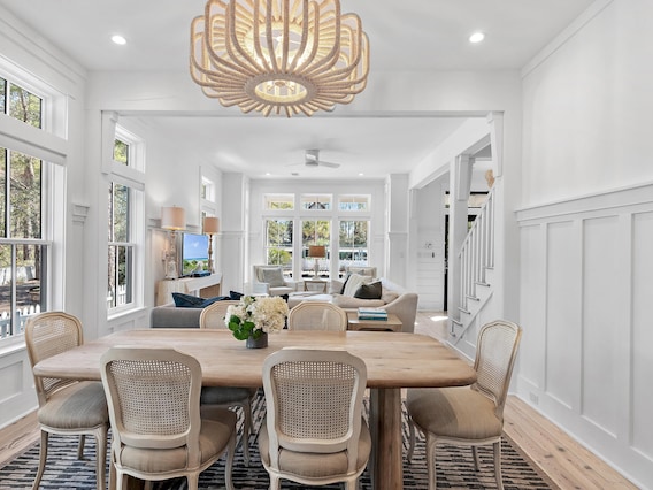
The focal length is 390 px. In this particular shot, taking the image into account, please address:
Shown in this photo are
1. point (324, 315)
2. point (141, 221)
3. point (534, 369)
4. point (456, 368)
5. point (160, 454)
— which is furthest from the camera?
point (141, 221)

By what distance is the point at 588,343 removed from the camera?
279 cm

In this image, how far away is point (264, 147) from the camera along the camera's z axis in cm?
646

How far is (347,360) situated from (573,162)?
99.0 inches

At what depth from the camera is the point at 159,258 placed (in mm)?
5491

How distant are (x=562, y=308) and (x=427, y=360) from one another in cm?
164

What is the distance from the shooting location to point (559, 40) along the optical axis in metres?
3.11

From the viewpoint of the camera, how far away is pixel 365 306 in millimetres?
4832

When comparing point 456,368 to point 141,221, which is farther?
point 141,221

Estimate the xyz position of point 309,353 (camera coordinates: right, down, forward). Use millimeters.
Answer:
(-66, 420, 1519)

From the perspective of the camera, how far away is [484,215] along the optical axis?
4.43 meters

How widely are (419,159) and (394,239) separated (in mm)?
2042

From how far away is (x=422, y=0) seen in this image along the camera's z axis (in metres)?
2.63

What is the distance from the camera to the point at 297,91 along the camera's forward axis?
2.30m

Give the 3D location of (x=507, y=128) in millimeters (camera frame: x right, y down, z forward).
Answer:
(1682, -1087, 3742)

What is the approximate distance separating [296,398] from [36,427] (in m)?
2.49

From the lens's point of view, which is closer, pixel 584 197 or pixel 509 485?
pixel 509 485

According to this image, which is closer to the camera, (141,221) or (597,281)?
(597,281)

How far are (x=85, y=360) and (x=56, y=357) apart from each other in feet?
0.64

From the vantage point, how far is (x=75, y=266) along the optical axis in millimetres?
3544

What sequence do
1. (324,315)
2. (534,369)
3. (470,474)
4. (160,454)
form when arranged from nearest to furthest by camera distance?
(160,454)
(470,474)
(324,315)
(534,369)

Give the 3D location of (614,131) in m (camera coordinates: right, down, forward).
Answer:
(1.83, -0.72, 2.58)

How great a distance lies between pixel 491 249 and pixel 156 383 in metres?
3.72
